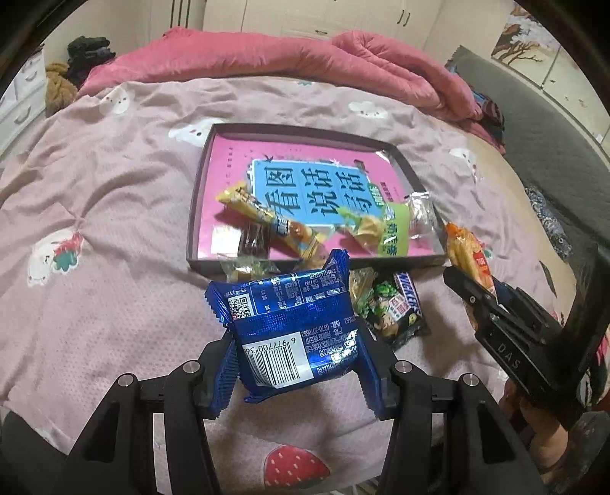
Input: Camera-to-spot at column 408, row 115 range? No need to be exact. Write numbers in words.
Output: forty-six centimetres
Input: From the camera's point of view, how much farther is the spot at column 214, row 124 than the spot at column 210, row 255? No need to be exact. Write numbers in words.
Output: seven centimetres
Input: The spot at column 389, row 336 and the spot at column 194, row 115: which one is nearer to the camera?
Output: the spot at column 389, row 336
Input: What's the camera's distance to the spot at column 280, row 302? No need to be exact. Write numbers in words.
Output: ten centimetres
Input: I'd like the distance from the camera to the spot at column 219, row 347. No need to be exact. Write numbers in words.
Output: nine centimetres
